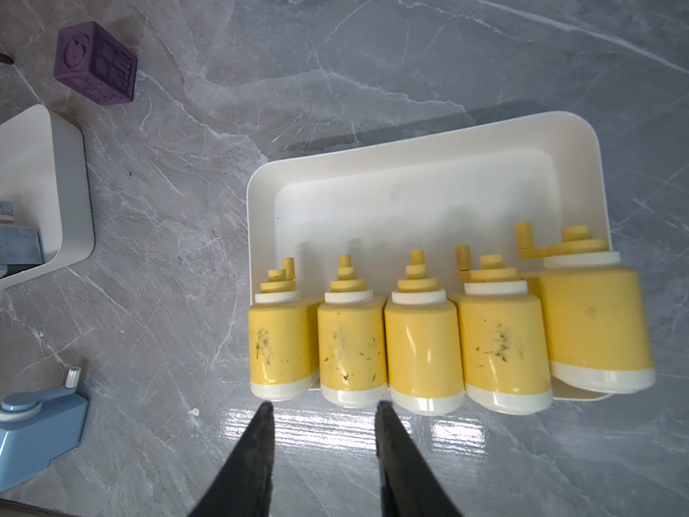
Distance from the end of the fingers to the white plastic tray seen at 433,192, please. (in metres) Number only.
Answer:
0.218
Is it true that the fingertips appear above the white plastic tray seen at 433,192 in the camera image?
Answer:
No
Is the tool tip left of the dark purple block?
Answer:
No
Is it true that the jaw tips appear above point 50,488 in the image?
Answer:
Yes
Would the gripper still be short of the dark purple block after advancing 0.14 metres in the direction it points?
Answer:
Yes
